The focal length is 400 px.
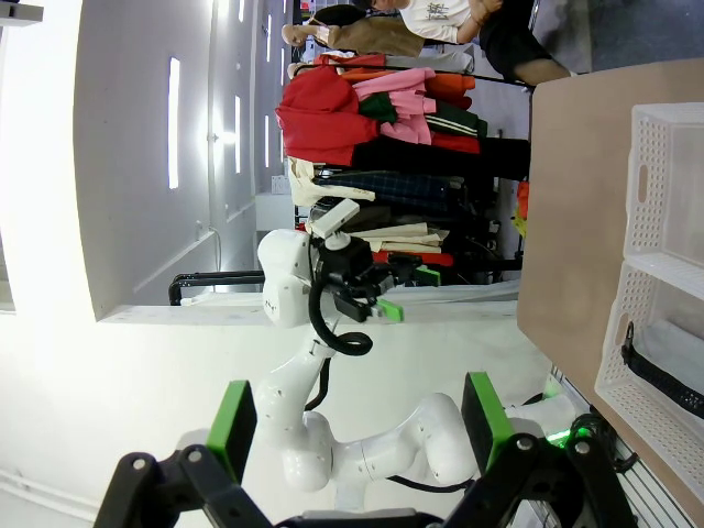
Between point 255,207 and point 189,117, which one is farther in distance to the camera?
point 255,207

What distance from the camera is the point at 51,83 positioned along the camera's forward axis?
56.79 inches

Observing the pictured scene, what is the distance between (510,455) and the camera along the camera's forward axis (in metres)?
0.093

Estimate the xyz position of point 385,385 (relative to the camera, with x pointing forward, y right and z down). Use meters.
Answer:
(2.010, 0.164, 0.593)

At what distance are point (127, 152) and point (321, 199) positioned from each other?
52.50 inches

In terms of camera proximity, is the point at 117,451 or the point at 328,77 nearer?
the point at 328,77

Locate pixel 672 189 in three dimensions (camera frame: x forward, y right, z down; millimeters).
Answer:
(426, 449, -114)

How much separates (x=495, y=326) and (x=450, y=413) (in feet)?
3.930

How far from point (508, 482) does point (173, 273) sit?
10.372 ft

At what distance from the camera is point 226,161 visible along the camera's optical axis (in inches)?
167.02

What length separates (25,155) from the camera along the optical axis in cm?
151.7

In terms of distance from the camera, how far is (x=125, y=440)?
198.5cm

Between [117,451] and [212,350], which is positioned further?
[117,451]

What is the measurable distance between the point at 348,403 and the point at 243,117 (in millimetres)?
4198

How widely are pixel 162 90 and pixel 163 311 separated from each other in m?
1.656

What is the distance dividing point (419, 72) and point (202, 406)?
1.956m

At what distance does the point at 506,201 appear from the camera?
2798 mm

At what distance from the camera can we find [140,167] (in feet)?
7.558

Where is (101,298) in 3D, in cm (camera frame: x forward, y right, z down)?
(188.5, -137.8, 15.3)

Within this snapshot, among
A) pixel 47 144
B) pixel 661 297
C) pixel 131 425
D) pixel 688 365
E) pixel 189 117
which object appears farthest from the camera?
pixel 189 117

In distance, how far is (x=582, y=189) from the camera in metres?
0.659

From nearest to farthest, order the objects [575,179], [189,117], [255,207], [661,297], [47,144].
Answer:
[661,297]
[575,179]
[47,144]
[189,117]
[255,207]

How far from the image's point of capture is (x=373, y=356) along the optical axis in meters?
1.965
